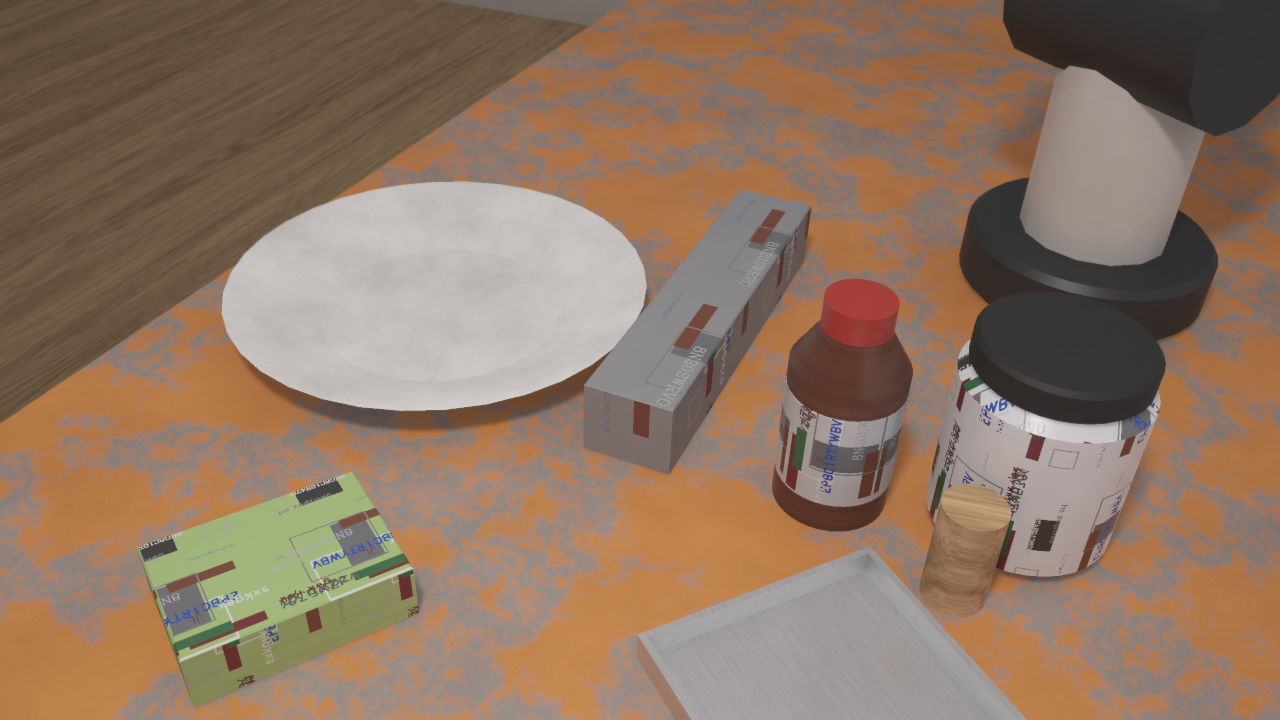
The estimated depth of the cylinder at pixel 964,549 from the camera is forty-four centimetres.
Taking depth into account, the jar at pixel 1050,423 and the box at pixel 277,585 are thirty centimetres apart.
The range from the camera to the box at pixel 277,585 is forty-three centimetres.
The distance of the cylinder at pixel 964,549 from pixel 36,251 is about two hundred forty-two centimetres.
